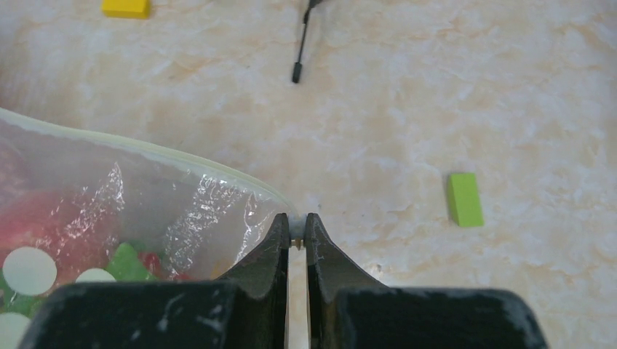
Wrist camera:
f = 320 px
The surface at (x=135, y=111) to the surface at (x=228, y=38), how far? around 135 mm
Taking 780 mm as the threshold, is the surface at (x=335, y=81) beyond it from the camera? no
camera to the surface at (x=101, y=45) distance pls around 363 mm
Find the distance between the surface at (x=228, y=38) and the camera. around 369 mm
